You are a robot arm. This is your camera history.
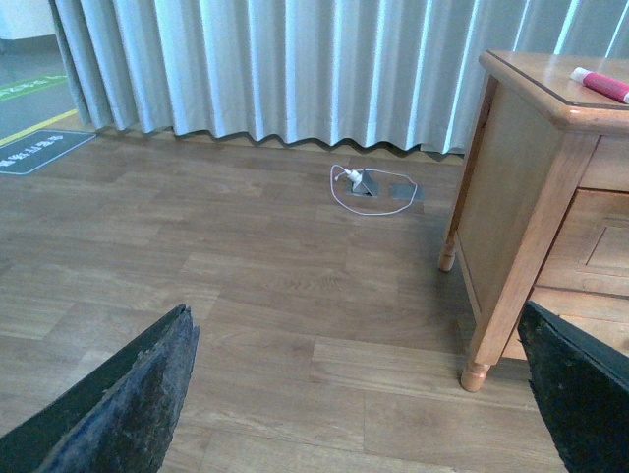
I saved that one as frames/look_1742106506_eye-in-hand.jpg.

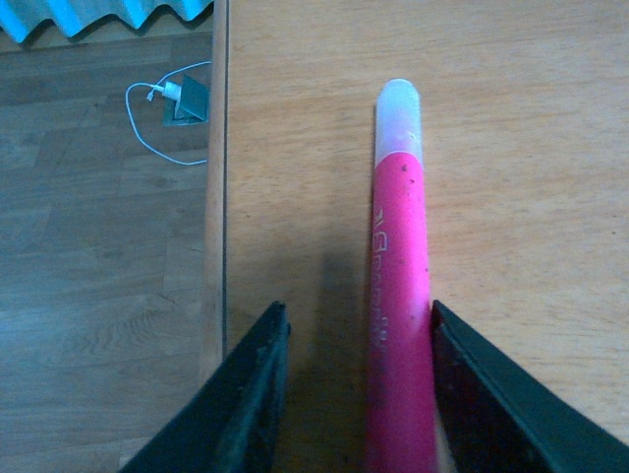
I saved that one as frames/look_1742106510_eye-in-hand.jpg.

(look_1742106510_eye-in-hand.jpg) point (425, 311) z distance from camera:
0.3 ft
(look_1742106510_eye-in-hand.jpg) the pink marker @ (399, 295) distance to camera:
0.3 ft
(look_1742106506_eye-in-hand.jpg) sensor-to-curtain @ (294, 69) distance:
5.0 ft
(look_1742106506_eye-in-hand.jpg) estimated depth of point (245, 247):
3.6 ft
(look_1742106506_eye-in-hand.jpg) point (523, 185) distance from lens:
1.7 ft
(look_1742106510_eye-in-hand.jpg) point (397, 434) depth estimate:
0.3 ft
